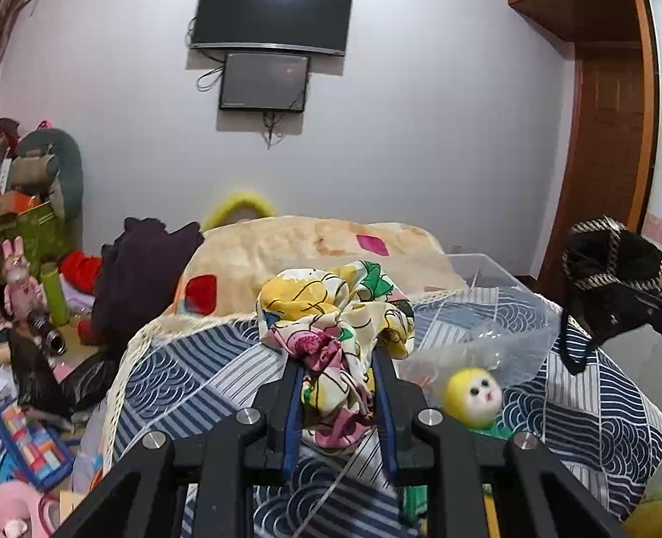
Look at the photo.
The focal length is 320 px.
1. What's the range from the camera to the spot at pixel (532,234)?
2.071 meters.
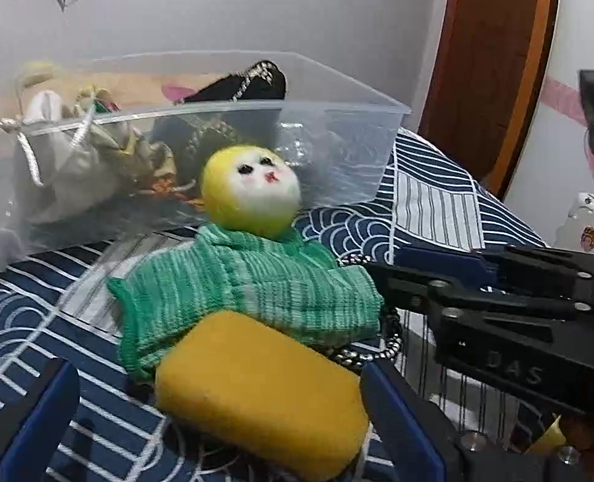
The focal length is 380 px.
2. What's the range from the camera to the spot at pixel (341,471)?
0.107 meters.
